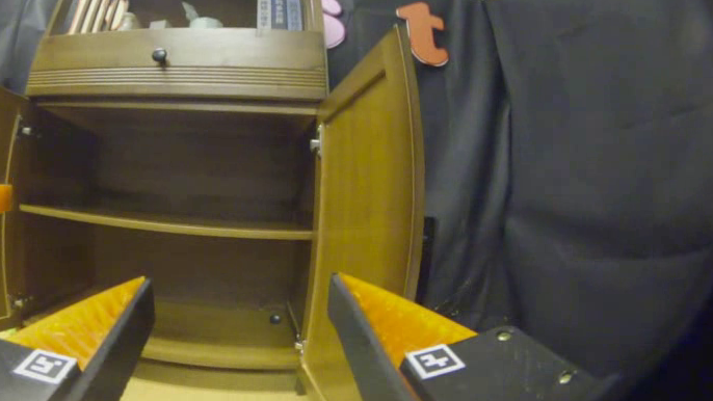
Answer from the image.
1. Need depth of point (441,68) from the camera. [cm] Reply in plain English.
Close to 106.3 cm.
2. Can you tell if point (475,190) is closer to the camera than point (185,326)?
no
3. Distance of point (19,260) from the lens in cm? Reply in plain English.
Depth: 36.0 cm.
